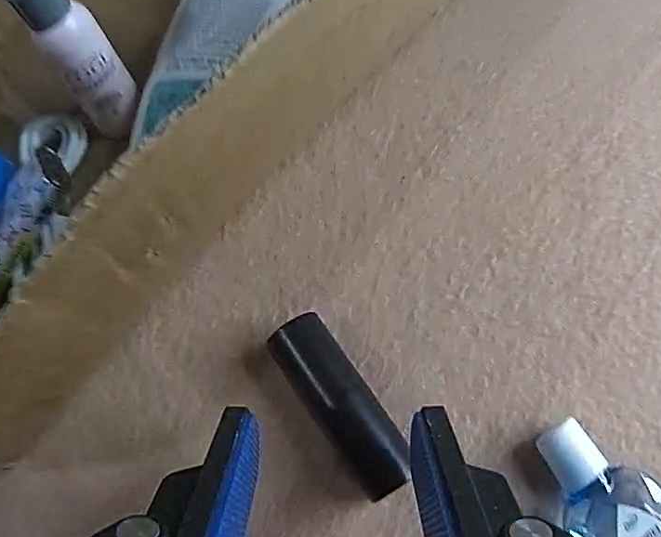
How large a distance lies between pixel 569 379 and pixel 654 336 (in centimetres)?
3.1

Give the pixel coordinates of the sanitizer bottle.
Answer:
(614, 510)

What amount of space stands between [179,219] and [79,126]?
76 millimetres

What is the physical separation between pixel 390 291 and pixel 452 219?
29 millimetres

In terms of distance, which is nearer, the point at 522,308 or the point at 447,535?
the point at 447,535

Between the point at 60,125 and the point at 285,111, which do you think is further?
the point at 60,125

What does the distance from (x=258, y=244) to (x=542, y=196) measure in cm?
8.9

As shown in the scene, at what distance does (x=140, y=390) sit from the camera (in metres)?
0.162

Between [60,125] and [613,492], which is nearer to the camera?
[613,492]

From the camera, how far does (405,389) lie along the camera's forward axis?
15.5cm

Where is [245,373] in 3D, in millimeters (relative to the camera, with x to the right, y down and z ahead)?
(-24, 30, 161)

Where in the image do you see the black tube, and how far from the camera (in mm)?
(337, 417), 141 mm

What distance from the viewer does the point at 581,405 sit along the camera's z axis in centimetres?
14.8

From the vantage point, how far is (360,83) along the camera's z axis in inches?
7.19

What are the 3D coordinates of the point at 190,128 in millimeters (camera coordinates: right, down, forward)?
(-30, -30, 120)

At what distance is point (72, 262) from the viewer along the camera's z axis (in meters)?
0.114

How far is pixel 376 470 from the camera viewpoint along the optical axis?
13.6 centimetres

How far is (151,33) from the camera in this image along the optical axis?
20.5cm

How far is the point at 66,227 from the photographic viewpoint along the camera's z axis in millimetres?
107
